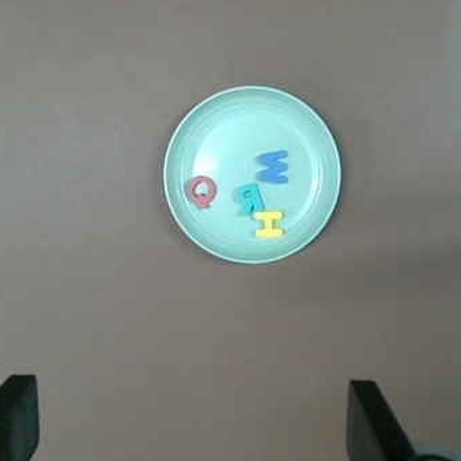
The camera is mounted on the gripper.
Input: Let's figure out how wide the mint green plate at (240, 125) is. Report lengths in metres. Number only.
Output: 0.200
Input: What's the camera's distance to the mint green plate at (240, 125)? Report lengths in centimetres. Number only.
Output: 61.1
